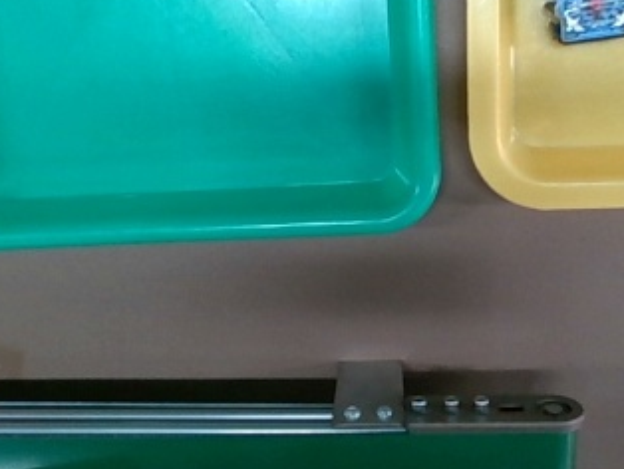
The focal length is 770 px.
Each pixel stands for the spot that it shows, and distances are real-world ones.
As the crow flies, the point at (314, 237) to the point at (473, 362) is 10.8 cm.
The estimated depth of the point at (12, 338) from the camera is 43.6 cm.
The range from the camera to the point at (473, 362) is 40.5 cm.
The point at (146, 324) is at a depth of 42.4 cm.
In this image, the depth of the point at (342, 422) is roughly 35.4 cm.
